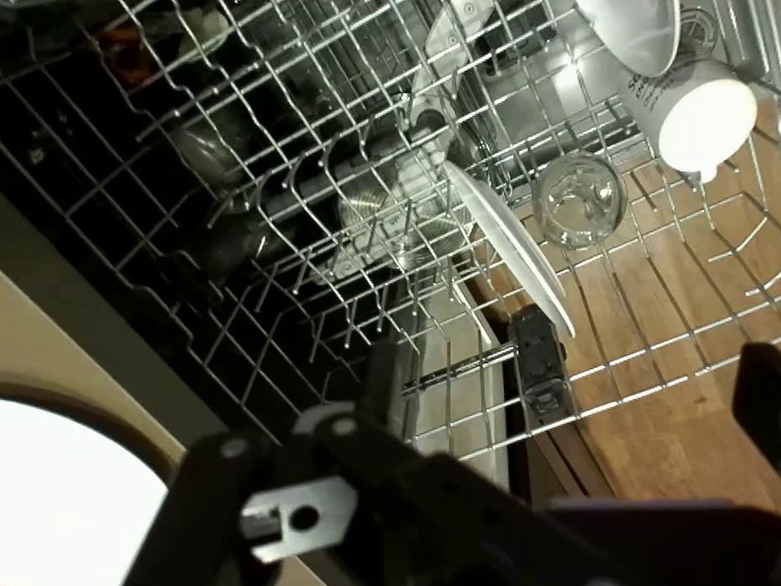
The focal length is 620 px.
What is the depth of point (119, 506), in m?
0.41
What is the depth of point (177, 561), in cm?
8.3
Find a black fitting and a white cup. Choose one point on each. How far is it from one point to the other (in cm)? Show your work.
Black fitting: pixel (540, 361), depth ≈ 64.7 cm
White cup: pixel (706, 126), depth ≈ 49.9 cm
Offset in the image plane ≈ 23.1 cm
Depth offset = 64.7 - 49.9 = 14.8 cm
Distance = √(offset in the image plane² + depth offset²) = √(23.1² + 14.8²) = 27.4 cm
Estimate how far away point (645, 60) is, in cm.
48.3
